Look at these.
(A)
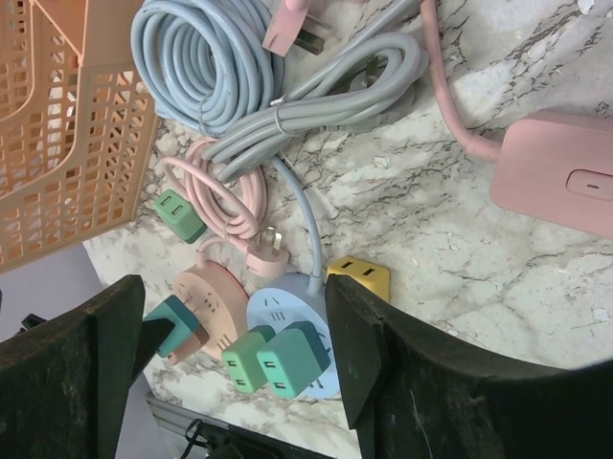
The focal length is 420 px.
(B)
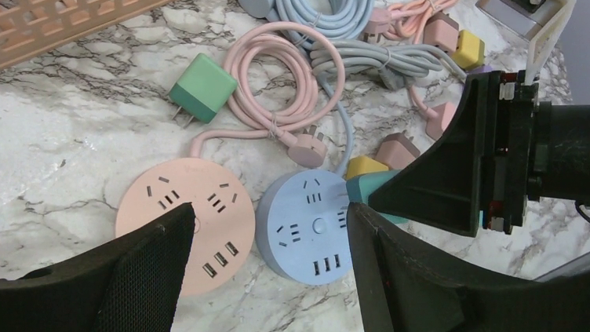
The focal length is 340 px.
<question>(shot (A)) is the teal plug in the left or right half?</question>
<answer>left</answer>
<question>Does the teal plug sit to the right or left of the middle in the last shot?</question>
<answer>left</answer>
